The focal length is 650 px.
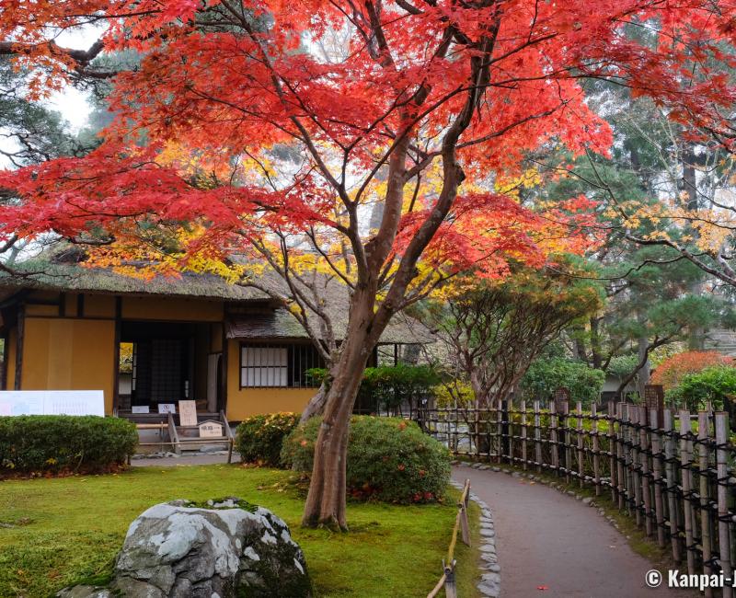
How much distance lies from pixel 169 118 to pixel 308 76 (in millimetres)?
1565

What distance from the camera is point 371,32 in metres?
6.88

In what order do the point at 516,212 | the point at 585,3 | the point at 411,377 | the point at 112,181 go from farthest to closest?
1. the point at 411,377
2. the point at 516,212
3. the point at 112,181
4. the point at 585,3

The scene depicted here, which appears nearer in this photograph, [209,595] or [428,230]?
[209,595]

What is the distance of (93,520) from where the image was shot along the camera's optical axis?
21.8 ft

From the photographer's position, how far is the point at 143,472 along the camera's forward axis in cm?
1101

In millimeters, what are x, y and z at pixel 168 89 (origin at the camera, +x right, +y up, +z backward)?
(-1851, 1945, -6020)

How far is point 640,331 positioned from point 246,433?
1260cm

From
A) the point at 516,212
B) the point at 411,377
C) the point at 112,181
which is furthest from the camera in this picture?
the point at 411,377

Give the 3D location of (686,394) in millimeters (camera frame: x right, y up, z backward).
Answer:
(7691, -2297, -15625)

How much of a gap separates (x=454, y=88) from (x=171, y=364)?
1630 centimetres

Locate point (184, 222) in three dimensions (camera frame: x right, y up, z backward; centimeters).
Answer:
(-346, 145, -1220)

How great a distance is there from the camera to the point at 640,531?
6707 mm

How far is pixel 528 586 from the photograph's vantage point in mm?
5254

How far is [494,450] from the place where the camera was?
12852mm

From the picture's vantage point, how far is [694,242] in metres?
21.0

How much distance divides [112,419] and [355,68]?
25.4ft

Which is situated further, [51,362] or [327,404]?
[51,362]

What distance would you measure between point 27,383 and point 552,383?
14.8 m

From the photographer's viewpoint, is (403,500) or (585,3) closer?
(585,3)

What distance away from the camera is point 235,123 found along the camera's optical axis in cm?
689

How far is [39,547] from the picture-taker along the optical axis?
506 cm

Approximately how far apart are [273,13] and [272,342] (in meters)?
11.6
